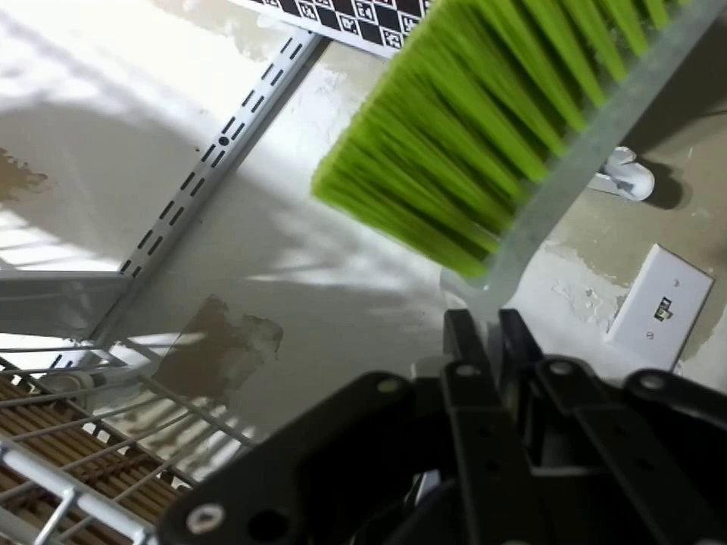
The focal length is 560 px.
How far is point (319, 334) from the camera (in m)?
0.52
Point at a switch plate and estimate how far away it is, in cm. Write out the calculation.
Pixel: (656, 319)
Edge pixels: (633, 362), (686, 261)
Size in the image = √((686 - 633)² + (362 - 261)²) = 114 px
True size ≈ 11.4 cm
Distance from the camera = focal length × true size / size in the image = 560 × 11.4 / 114 = 56.0 cm
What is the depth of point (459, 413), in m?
0.10
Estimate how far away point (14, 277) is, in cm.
33.4
